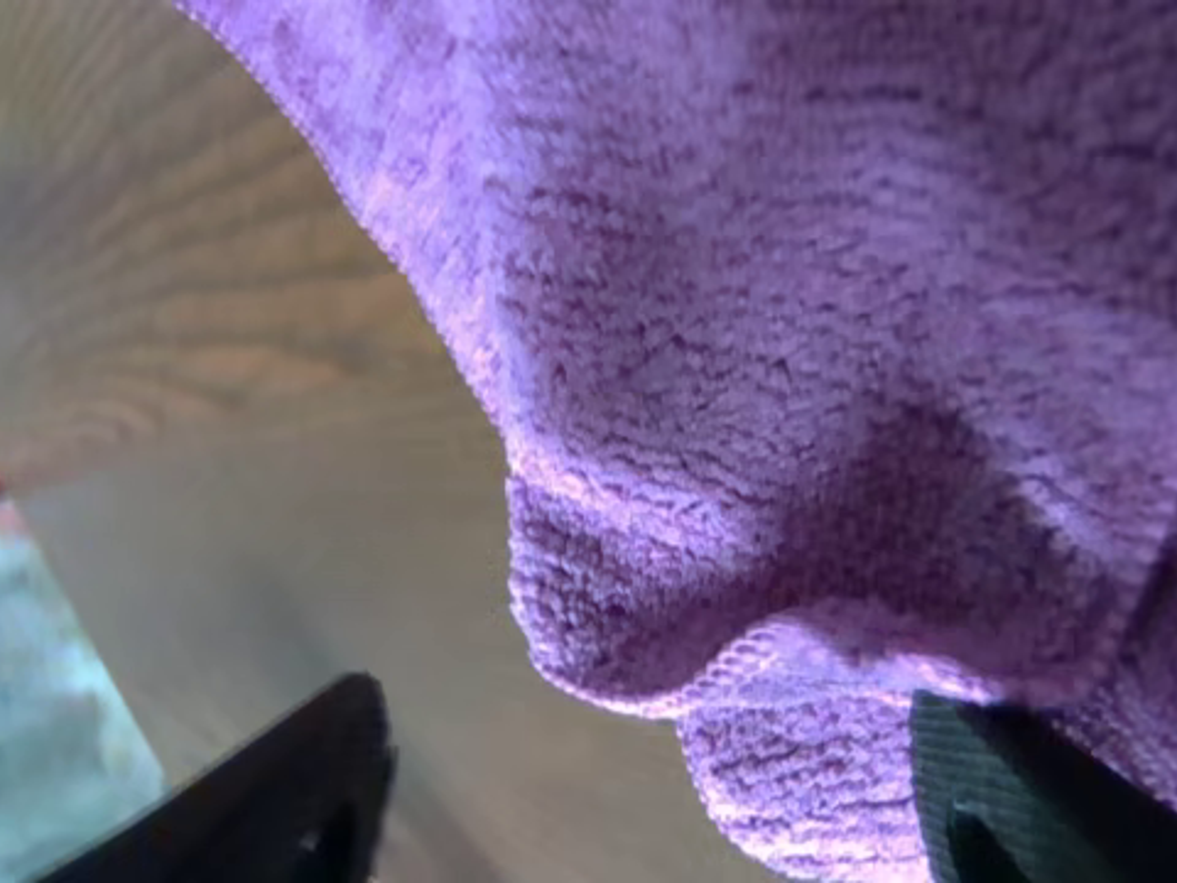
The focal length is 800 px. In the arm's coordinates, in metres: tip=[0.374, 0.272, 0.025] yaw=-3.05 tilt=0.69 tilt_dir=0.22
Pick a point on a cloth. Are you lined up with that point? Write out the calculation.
Cloth: pixel (913, 280)
Going straight down, the gripper lands at: (712, 654)
Offset right in the image ≈ 0.014 m
Offset up in the image ≈ 0.052 m
Image right, in the arm's axes = (cos(yaw), sin(yaw)) = (cos(-3.05), sin(-3.05)) = (-0.996, -0.091)
Image up, in the arm's axes = (-sin(yaw), cos(yaw)) = (0.091, -0.996)
Move = offset right × image right + offset up × image up = 0.014 × (-0.996, -0.091) + 0.052 × (0.091, -0.996) = (-0.009, -0.053) m
Target = tip + move = (0.374, 0.272) + (-0.009, -0.053) = (0.365, 0.219) m
Distance to move = √((-0.009)² + (-0.053)²) = 0.054 m
Lined up (within 0.02 m)? 0.054 ≥ 0.02, so no
